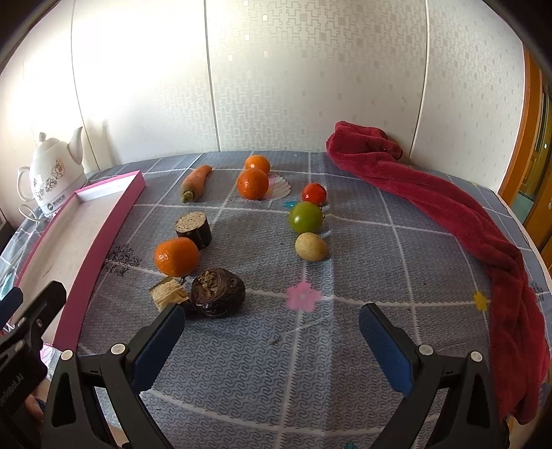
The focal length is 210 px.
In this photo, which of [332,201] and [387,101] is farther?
[387,101]

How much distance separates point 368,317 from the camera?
0.094 metres

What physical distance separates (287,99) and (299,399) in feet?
1.329

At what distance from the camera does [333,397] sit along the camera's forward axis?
0.110 meters

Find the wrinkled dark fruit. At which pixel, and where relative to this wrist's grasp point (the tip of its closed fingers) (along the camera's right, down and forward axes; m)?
[219,296], offset (-0.039, 0.003, 0.017)

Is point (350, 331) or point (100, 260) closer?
point (350, 331)

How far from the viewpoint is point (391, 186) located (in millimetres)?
253

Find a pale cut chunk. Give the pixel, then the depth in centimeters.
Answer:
[169, 294], 13.9 centimeters

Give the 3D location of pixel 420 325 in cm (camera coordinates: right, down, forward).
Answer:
(12.8, 7.2, 13.9)

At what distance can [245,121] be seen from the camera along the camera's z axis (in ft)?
1.147

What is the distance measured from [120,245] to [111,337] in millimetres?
121

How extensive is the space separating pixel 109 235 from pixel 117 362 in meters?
0.222

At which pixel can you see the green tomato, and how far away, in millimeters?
(306, 217), 202 millimeters

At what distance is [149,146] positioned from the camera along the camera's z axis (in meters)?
0.392

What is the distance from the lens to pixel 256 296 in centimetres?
17.1

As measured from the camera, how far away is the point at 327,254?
0.647 feet

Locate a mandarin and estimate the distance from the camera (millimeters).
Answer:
(176, 256), 163 millimeters

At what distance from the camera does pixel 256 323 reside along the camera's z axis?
15.3 centimetres

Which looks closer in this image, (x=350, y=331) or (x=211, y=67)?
(x=350, y=331)

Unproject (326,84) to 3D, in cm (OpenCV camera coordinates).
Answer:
(9.4, -26.8, 28.1)

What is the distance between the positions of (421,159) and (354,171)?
0.720ft
